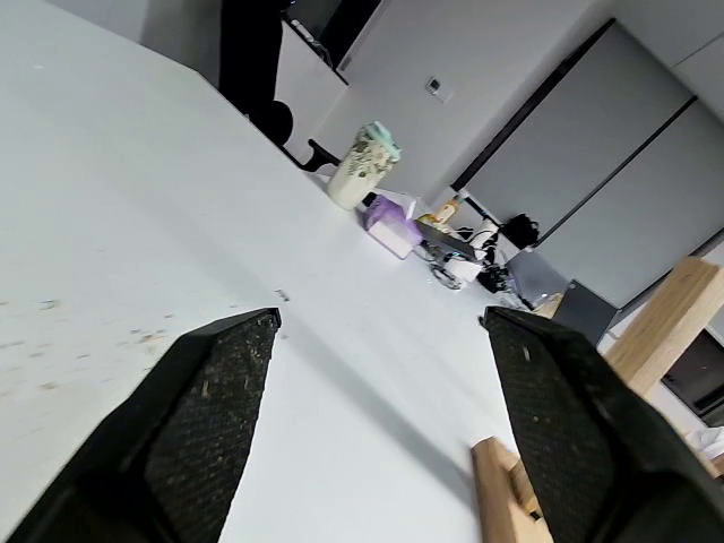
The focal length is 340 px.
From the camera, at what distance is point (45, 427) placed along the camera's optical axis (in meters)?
0.117

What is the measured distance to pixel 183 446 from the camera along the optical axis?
0.056m

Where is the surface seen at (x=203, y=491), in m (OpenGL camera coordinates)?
(-0.030, -0.035, -0.061)

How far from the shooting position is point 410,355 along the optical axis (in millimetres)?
366

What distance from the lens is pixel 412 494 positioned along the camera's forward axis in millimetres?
216

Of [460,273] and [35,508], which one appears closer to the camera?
[35,508]

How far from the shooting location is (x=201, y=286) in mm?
223

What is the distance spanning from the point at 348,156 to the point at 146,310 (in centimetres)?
50.7

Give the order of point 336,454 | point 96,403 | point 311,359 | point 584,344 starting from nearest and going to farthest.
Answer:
point 584,344
point 96,403
point 336,454
point 311,359

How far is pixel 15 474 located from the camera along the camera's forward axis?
0.102 m

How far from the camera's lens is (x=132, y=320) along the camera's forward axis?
172mm

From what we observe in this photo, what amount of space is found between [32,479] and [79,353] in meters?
0.054

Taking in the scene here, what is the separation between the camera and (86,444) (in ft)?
0.162

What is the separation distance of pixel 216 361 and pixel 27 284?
0.148m

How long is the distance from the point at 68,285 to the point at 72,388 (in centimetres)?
5.7

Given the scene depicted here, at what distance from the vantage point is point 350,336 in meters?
0.308

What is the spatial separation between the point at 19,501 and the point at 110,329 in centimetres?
7.9

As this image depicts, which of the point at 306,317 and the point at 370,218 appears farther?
the point at 370,218

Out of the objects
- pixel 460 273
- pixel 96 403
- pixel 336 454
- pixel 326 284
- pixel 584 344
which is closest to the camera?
pixel 584 344

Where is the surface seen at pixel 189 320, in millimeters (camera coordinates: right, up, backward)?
(-106, -15, -197)

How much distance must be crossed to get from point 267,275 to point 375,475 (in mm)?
174

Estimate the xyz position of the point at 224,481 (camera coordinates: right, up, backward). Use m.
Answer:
(-0.030, -0.037, -0.069)

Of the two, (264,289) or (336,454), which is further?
(264,289)
